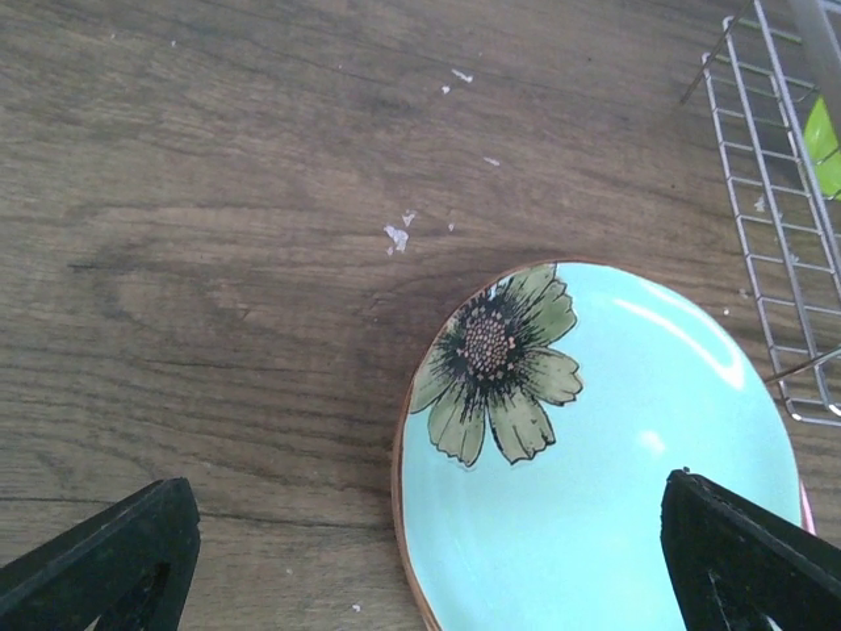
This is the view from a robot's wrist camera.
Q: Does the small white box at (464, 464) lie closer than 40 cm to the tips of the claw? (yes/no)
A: Small white box not found.
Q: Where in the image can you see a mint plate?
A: (605, 447)
